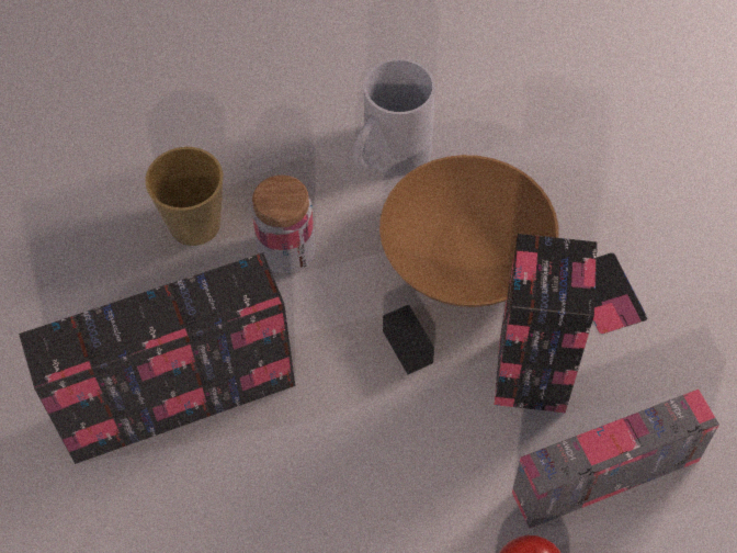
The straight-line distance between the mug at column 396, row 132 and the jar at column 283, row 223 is 0.17 m.
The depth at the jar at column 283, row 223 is 1.24 m.
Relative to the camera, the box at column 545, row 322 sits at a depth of 1.09 m.
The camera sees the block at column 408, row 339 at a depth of 1.24 m.
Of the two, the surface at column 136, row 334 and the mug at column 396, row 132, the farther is the mug at column 396, row 132.
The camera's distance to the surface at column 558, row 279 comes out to 1.09 m.
